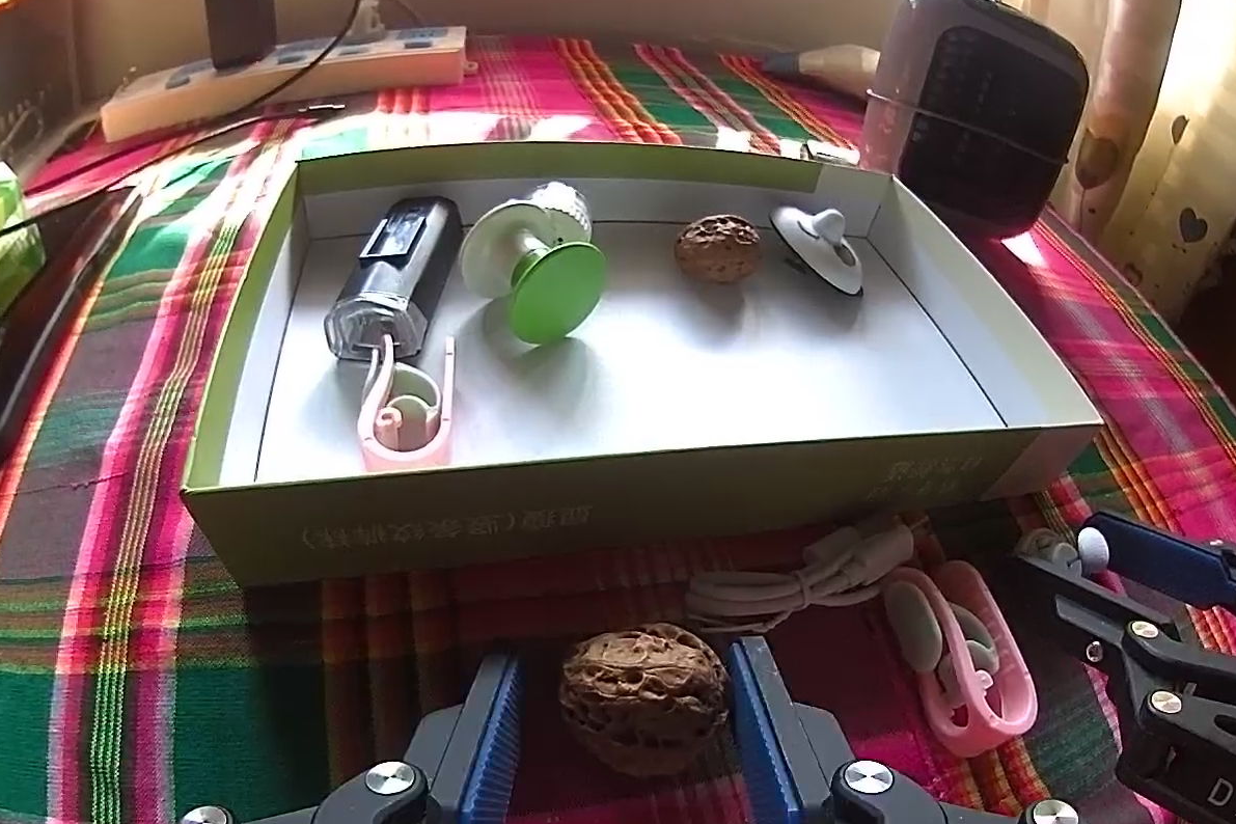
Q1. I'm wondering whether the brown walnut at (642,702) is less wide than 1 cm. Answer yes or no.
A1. no

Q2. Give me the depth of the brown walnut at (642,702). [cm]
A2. 10.4

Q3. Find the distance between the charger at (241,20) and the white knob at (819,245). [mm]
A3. 375

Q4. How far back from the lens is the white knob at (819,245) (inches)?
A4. 8.3

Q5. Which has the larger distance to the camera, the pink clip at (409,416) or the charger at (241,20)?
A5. charger

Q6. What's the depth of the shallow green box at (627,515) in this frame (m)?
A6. 0.133

